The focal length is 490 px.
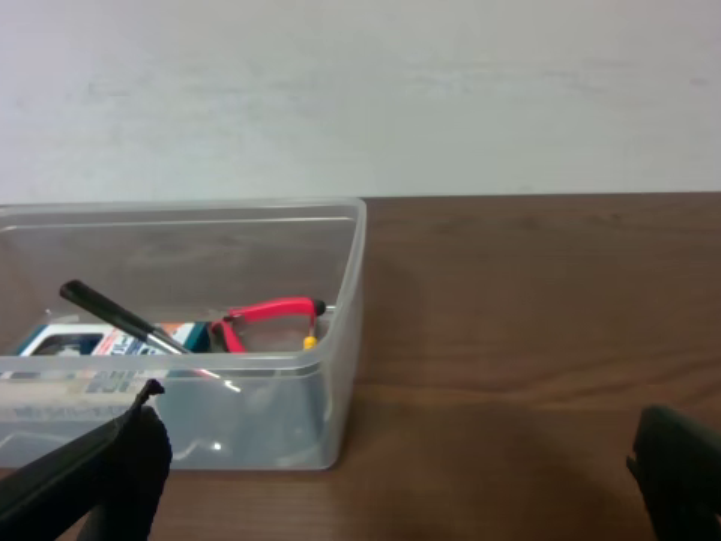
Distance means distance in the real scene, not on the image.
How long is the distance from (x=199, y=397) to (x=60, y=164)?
1.806 feet

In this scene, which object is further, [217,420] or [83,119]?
[83,119]

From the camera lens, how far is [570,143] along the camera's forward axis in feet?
1.825

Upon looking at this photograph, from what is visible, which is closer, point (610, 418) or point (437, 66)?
point (610, 418)

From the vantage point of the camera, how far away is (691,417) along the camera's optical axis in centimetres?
28.8

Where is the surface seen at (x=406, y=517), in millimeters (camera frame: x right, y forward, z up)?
(25, 256, -131)

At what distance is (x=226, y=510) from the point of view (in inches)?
10.71

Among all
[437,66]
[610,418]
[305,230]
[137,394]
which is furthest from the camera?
[437,66]

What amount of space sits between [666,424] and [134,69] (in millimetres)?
650

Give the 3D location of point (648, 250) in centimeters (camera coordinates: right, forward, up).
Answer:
(28.4, 45.8, 2.0)

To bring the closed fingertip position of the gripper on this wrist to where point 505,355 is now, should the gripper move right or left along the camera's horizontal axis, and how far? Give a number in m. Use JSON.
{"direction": "right", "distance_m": 0.101}

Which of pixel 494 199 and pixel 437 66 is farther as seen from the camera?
pixel 494 199

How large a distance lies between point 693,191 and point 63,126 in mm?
786

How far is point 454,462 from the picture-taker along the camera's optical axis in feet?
0.921

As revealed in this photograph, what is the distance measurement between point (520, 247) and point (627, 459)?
25.8 cm

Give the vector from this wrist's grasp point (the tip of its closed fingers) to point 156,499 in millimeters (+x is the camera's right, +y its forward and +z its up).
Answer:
(-46, 2, -10)

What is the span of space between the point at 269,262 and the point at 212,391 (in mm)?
175

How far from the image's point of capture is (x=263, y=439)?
27.5 centimetres

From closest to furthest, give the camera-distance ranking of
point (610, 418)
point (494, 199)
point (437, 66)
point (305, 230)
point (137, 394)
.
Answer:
point (137, 394) < point (610, 418) < point (305, 230) < point (437, 66) < point (494, 199)

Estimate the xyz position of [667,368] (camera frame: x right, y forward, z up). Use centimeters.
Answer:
(21.5, 32.4, -6.9)

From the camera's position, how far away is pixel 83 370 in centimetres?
25.5

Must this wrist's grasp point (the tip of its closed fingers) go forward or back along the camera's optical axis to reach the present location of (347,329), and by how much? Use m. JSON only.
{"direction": "forward", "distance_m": 0.200}

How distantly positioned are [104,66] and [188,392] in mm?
495

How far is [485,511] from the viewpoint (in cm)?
25.3

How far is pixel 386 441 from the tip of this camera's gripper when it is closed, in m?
0.216

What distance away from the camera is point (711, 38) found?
47.8 centimetres

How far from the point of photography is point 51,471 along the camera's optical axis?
0.233 ft
